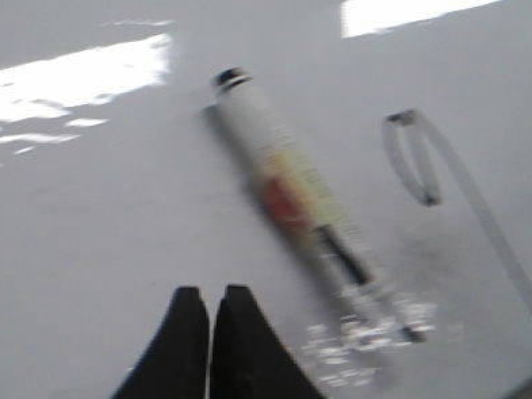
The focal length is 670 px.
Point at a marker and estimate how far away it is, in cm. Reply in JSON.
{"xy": [295, 195], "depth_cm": 28.8}
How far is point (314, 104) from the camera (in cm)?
33.8
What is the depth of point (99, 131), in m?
0.280
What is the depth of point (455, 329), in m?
0.316
